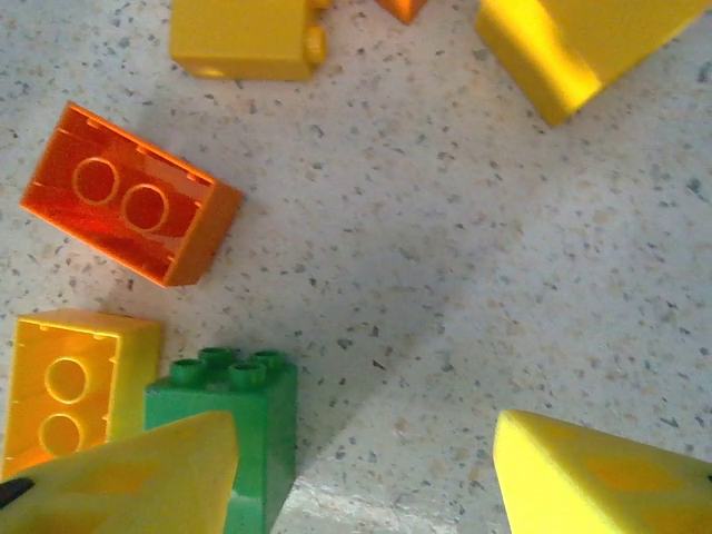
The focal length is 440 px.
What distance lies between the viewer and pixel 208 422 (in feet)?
0.273

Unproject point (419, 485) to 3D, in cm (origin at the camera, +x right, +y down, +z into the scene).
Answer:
(1.9, 6.5, 13.2)

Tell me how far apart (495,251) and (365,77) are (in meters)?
0.065

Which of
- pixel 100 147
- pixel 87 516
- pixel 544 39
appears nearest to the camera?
pixel 87 516

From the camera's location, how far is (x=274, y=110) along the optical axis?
0.134 m

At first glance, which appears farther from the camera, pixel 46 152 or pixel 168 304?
pixel 168 304

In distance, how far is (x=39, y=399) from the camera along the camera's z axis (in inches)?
4.72

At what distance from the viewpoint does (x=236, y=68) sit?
12.6 centimetres

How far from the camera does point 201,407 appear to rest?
10.5cm

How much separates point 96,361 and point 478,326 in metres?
0.109

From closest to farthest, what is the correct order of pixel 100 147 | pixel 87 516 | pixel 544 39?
pixel 87 516
pixel 544 39
pixel 100 147

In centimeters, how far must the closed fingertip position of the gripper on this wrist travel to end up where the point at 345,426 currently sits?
4.3

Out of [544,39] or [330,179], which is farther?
[330,179]

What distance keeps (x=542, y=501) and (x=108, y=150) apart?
0.136m

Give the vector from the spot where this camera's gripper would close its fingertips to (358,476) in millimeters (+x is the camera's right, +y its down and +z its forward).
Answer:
(-1, 29, 41)

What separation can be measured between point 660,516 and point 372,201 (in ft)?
0.323

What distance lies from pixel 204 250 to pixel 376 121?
0.209 feet

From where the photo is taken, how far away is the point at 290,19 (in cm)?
11.8

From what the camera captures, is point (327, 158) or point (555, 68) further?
point (327, 158)

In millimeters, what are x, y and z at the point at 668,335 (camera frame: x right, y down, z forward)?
(90, 18, 124)

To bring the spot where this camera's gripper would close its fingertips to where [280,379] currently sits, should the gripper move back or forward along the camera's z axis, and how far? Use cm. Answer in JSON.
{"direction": "forward", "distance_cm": 2.4}

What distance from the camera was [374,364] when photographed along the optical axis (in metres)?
0.133

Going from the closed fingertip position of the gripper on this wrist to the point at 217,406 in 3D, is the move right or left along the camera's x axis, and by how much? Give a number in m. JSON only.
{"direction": "left", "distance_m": 0.035}

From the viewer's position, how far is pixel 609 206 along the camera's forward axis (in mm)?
125

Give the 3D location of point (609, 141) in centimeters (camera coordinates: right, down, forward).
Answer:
(7.3, -3.8, 12.5)

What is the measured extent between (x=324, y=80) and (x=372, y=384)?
94mm

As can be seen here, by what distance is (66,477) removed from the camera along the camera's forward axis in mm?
64
